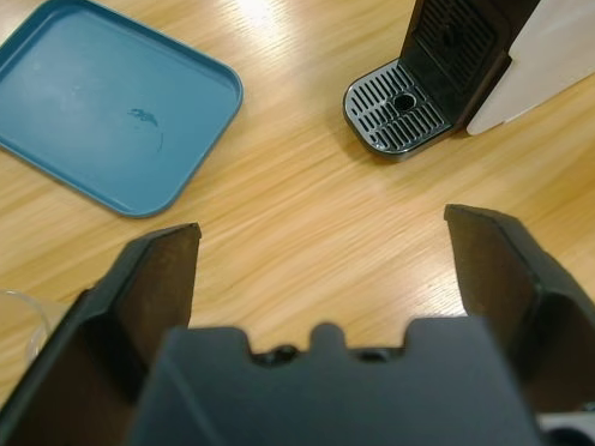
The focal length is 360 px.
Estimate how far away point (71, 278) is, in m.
0.296
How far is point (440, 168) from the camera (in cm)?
32.7
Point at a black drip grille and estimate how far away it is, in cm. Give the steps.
Pixel: (388, 108)
Opposite edges: (367, 75), (415, 147)
Apparent size = sqrt((415 - 367)^2 + (147 - 75)^2) = 87 px
True size: about 8.0 cm
Distance from the camera = focal length * true size / apparent size = 360 * 8.0 / 87 = 33.1 cm
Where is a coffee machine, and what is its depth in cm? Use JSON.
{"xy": [516, 19], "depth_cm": 20.9}
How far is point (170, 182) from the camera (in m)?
0.318
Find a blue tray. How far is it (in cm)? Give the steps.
Pixel: (110, 106)
Opposite edges: (57, 177), (142, 25)
Apparent size = sqrt((142 - 57)^2 + (177 - 25)^2) = 174 px
True size: about 17.1 cm
Distance from the camera = focal length * true size / apparent size = 360 * 17.1 / 174 = 35.4 cm
